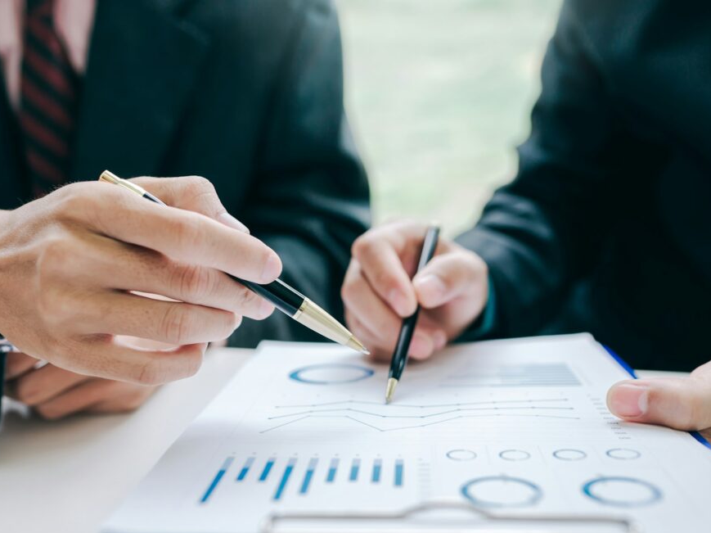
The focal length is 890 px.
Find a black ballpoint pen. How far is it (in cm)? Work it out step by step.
Location: (272, 288)
Endpoints: (104, 173), (368, 354)
Size in pixels = sqrt((368 - 104)^2 + (354 - 173)^2) = 320 px
Real size ≈ 13.0 cm
Distance from the camera = focal length * real size / size in pixels = 890 * 13.0 / 320 = 36.2 cm
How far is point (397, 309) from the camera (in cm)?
44.6
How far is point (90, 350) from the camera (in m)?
0.339
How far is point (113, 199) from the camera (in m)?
0.313
